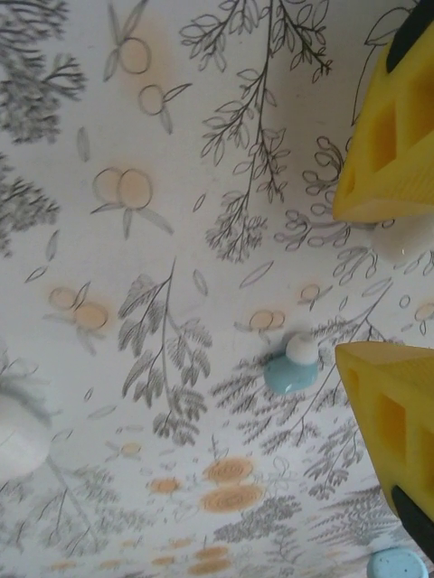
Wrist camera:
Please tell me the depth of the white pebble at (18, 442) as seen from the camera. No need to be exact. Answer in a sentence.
The camera sees the white pebble at (18, 442) at a depth of 5 in.
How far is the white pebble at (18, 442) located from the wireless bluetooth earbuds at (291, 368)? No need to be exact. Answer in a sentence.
The 3D distance between the white pebble at (18, 442) and the wireless bluetooth earbuds at (291, 368) comes to 4 in.
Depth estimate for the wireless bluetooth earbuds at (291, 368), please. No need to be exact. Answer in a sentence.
The wireless bluetooth earbuds at (291, 368) sit 5 in from the camera.
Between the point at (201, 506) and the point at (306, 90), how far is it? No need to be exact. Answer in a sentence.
The estimated distance from the point at (201, 506) to the point at (306, 90) is 10 in.
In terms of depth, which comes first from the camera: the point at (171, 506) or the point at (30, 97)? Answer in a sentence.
Comparing the point at (171, 506) with the point at (30, 97), the nearer to the camera is the point at (30, 97).
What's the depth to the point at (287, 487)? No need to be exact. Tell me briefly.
The point at (287, 487) sits 9 in from the camera.
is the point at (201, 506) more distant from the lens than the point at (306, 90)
yes
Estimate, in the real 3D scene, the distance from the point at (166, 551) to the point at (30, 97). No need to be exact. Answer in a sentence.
The real-world distance between the point at (166, 551) and the point at (30, 97) is approximately 13 in.
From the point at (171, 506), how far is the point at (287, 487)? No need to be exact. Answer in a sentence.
The point at (287, 487) lies at a distance from the point at (171, 506) of about 3 in.
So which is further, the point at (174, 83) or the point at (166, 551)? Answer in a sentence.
Ranking the point at (174, 83) and the point at (166, 551) by depth, the farther comes out as the point at (166, 551).
